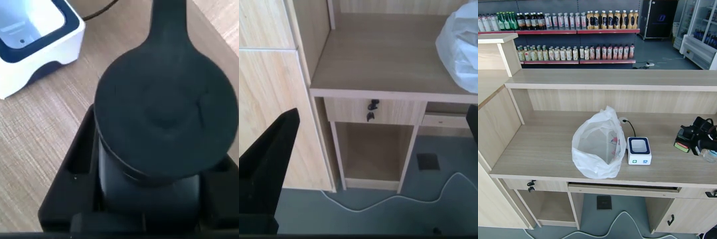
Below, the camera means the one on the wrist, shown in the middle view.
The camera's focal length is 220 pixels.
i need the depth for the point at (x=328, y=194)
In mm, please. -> 1070 millimeters
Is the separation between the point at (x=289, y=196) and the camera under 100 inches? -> yep
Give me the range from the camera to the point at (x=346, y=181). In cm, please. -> 103.6 centimeters
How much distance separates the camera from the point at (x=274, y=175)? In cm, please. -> 10.1 centimeters
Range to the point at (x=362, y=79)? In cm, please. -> 60.1 centimeters
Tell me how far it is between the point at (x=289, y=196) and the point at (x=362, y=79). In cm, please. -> 75.9 centimeters
